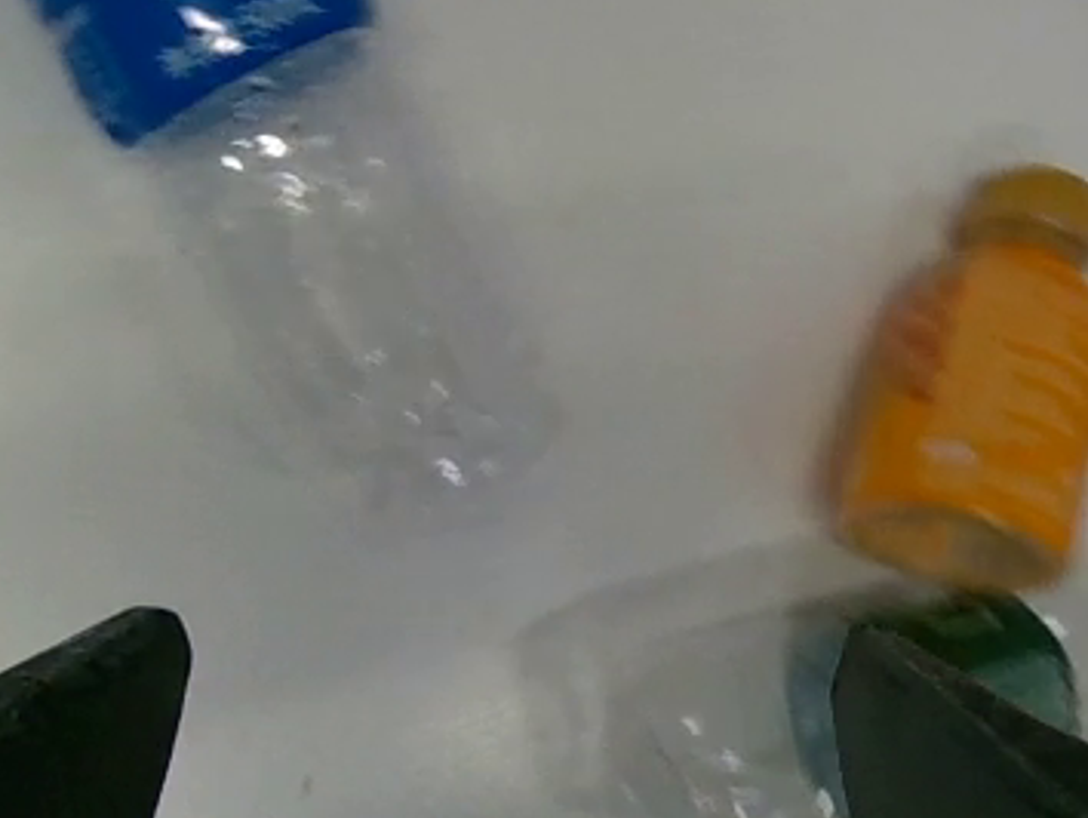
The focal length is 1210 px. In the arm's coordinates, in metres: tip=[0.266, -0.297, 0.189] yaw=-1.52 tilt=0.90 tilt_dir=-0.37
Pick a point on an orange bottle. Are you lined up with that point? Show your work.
Orange bottle: pixel (972, 441)
Where the gripper would land if it went straight down: (217, 528)
Error right in the image ~ 0.176 m
Error up in the image ~ 0.023 m
Image right, in the arm's axes = (cos(yaw), sin(yaw)) = (cos(-1.52), sin(-1.52)) = (0.051, -0.999)
Image up, in the arm's axes = (-sin(yaw), cos(yaw)) = (0.999, 0.051)
Move = error right * image right + error up * image up = 0.176 * (0.051, -0.999) + 0.023 * (0.999, 0.051) = (0.032, -0.175) m
New position = tip + move = (0.266, -0.297) + (0.032, -0.175) = (0.298, -0.472) m
Length of the move = sqrt(0.032**2 + (-0.175)**2) = 0.178 m
Lined up (within 0.02 m)? 0.178 >= 0.02, so no
